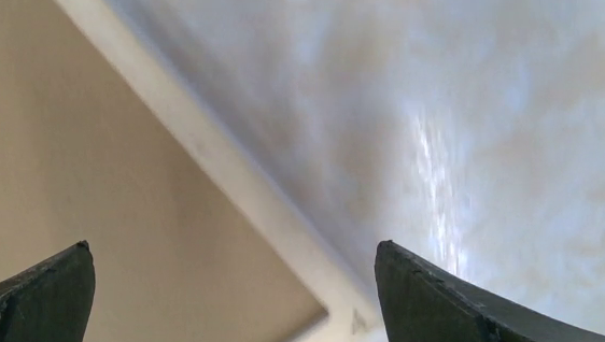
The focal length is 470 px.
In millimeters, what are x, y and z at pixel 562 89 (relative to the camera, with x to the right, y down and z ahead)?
(100, -31, 194)

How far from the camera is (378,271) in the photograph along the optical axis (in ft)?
0.49

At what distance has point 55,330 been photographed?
0.11 metres

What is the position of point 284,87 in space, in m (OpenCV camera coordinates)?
(-0.008, -0.035, 0.199)

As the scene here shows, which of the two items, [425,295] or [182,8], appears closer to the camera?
[425,295]

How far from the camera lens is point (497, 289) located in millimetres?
209

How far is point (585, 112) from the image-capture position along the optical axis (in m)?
0.20

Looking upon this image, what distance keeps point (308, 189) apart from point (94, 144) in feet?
0.33

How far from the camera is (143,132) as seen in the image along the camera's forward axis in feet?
0.67

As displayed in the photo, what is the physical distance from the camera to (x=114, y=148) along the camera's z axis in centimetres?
20.7

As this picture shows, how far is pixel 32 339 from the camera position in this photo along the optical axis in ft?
0.31

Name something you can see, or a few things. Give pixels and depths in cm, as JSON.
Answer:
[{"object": "frame strip", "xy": [221, 157], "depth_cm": 20.6}]

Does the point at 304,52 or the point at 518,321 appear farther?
the point at 304,52

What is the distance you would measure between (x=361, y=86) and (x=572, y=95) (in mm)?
81

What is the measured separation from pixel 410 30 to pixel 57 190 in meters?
0.17

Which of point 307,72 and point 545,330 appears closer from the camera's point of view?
point 545,330

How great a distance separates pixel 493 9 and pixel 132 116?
15.5 centimetres

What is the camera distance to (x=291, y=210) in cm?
20.8
